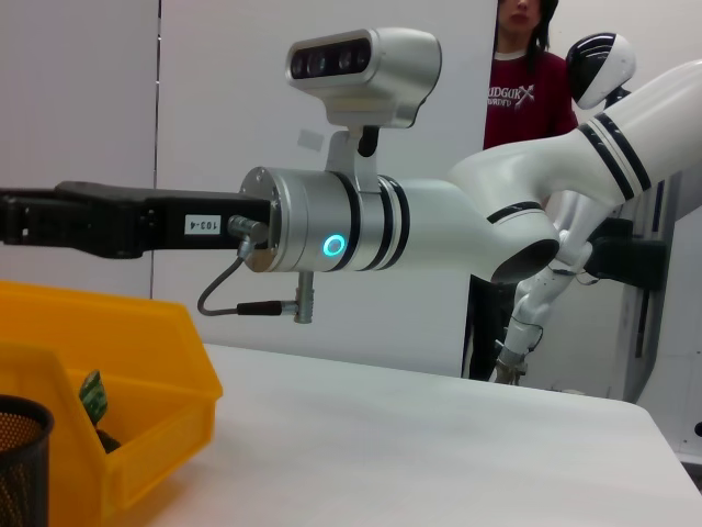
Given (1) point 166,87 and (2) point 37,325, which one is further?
(1) point 166,87

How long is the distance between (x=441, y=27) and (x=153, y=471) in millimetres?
569

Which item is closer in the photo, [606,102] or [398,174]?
[398,174]

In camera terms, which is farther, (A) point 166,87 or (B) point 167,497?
(A) point 166,87

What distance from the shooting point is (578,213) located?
1825mm

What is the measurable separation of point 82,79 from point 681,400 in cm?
175.7

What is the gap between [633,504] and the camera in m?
0.493

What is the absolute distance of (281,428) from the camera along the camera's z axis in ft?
1.935

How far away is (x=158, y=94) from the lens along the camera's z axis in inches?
32.58

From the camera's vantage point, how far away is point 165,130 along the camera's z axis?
0.833 m

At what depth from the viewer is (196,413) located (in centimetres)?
45.6

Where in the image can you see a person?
(527, 66)

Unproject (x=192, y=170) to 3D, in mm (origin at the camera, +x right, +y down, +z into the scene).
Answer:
(-188, -119, 834)

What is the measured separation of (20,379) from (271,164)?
0.492m

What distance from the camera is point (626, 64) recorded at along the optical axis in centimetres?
186.5

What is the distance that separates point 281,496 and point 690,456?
5.868 feet

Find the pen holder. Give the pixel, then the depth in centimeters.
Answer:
(17,462), 27.6 centimeters

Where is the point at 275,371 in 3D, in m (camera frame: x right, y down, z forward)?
(-0.077, 0.119, 0.756)

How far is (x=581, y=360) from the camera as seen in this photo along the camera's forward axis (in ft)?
8.353
